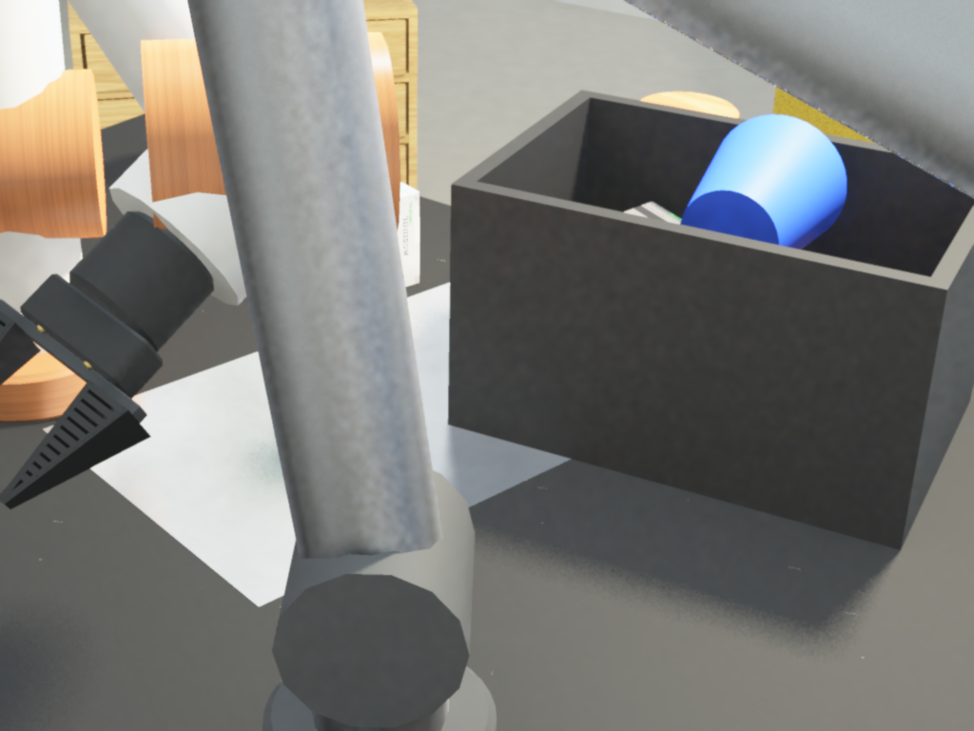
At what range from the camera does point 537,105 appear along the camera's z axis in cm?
427.5

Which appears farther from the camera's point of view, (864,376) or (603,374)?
(603,374)

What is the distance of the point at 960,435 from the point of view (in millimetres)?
1061

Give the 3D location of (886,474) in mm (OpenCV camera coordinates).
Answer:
(230, 63, 925)

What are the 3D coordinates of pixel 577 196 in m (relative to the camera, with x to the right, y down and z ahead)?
(0.065, -0.120, 1.143)

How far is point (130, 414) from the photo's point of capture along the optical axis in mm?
734

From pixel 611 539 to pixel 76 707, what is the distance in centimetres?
32.0

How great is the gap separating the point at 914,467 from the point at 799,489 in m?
0.07

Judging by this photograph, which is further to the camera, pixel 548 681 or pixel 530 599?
pixel 530 599

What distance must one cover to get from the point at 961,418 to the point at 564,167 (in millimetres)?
316

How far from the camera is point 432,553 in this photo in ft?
2.27

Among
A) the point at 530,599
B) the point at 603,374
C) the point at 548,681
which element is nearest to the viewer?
the point at 548,681

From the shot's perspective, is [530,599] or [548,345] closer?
[530,599]

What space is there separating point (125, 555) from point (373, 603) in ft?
0.97

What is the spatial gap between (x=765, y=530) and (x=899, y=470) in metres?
0.09

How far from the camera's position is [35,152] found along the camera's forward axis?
3.216 ft

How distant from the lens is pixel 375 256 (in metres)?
0.62

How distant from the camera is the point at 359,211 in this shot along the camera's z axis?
611 millimetres

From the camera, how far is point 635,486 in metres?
1.00

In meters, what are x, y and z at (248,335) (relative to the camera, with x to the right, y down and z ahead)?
(-0.172, -0.022, 1.160)

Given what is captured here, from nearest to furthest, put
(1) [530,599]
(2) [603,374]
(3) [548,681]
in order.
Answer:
(3) [548,681] → (1) [530,599] → (2) [603,374]

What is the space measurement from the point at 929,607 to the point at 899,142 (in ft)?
1.60

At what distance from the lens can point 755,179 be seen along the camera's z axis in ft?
3.19
